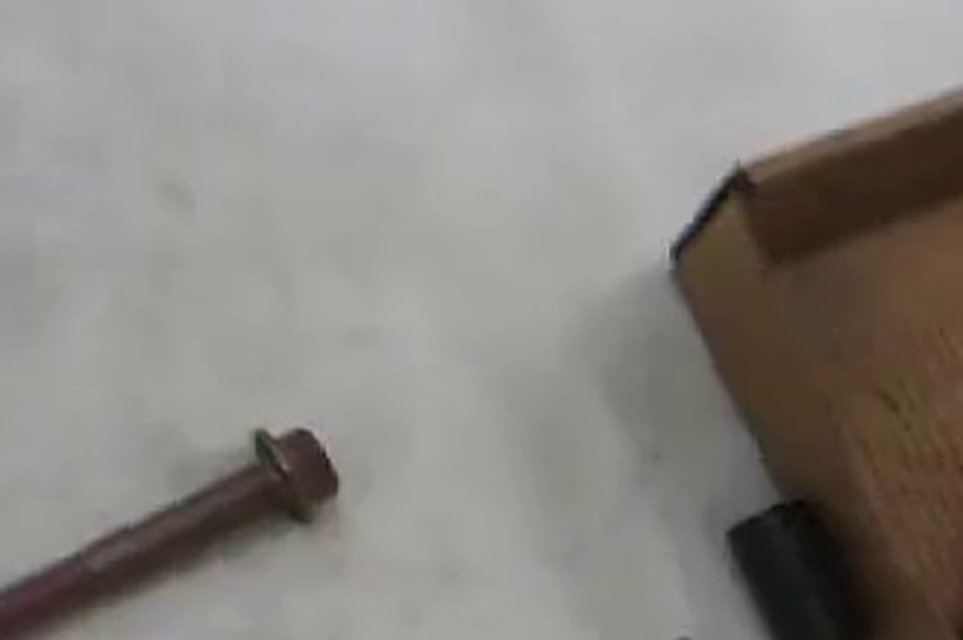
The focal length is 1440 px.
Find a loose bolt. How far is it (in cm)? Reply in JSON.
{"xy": [133, 550], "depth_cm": 25.2}
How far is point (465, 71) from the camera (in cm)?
32.0
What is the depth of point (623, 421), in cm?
30.2
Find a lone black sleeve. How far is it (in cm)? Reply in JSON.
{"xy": [794, 588], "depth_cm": 28.6}
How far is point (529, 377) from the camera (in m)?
0.30
